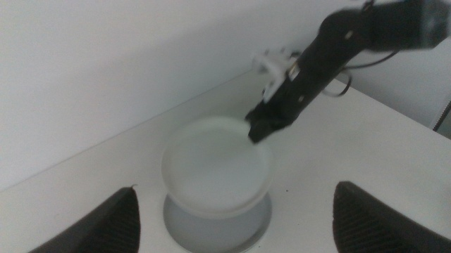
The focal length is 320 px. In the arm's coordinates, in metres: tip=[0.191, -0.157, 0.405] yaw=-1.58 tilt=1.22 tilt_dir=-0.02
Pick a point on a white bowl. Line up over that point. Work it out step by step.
White bowl: pixel (214, 169)
Going straight down, the gripper lands: below the picture
Offset right in the picture ~ -0.022 m
Offset up in the picture ~ 0.284 m
Picture right, in the arm's axes = (cos(yaw), sin(yaw)) = (cos(-1.58), sin(-1.58)) = (-0.009, -1.000)
Picture up, in the arm's axes = (-sin(yaw), cos(yaw)) = (1.000, -0.009)
Move = offset right * picture right + offset up * picture up = -0.022 * (-0.009, -1.000) + 0.284 * (1.000, -0.009) = (0.284, 0.019) m
Target = tip + move = (0.191, -0.157) + (0.284, 0.019) = (0.475, -0.138) m
Length of the move = sqrt(0.284**2 + 0.019**2) = 0.285 m
Already lined up (within 0.02 m)? 0.285 >= 0.02, so no
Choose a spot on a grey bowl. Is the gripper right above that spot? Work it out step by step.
Grey bowl: pixel (211, 230)
Going straight down, the gripper lands: below the picture
Offset right in the picture ~ -0.029 m
Offset up in the picture ~ 0.211 m
Picture right, in the arm's axes = (cos(yaw), sin(yaw)) = (cos(-1.58), sin(-1.58)) = (-0.009, -1.000)
Picture up, in the arm's axes = (-sin(yaw), cos(yaw)) = (1.000, -0.009)
Move = offset right * picture right + offset up * picture up = -0.029 * (-0.009, -1.000) + 0.211 * (1.000, -0.009) = (0.211, 0.027) m
Target = tip + move = (0.191, -0.157) + (0.211, 0.027) = (0.402, -0.130) m
Length of the move = sqrt(0.211**2 + 0.027**2) = 0.213 m
Lined up (within 0.02 m)? 0.213 >= 0.02, so no
